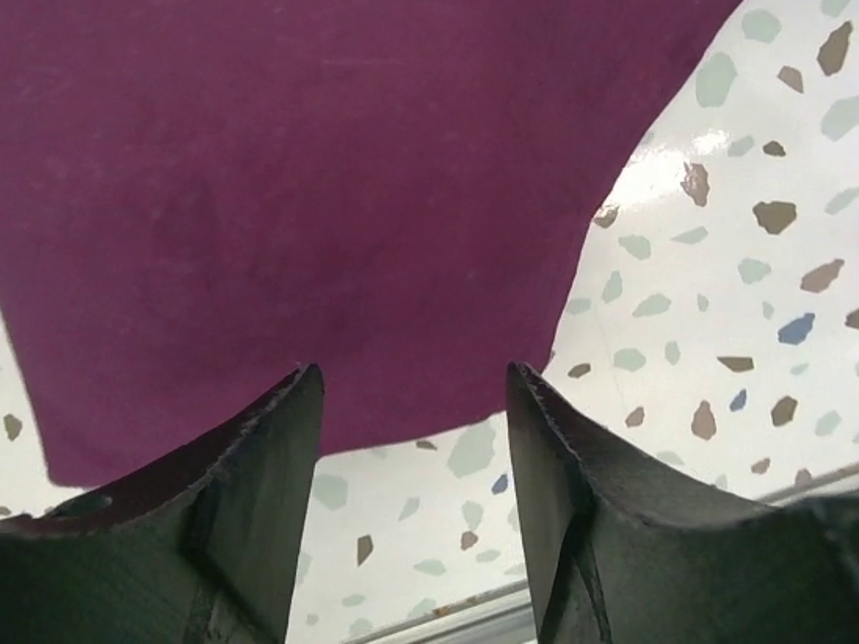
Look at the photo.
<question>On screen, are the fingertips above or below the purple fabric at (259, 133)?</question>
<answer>The fingertips appear below the purple fabric at (259, 133) in the image.</answer>
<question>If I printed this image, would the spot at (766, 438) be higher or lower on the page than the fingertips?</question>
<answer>In the image, the spot at (766, 438) appears lower than the fingertips.</answer>
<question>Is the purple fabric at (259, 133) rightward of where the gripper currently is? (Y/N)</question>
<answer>N</answer>
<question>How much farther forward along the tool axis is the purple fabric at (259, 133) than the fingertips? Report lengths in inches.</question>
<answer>Around 3.3 in forward.</answer>
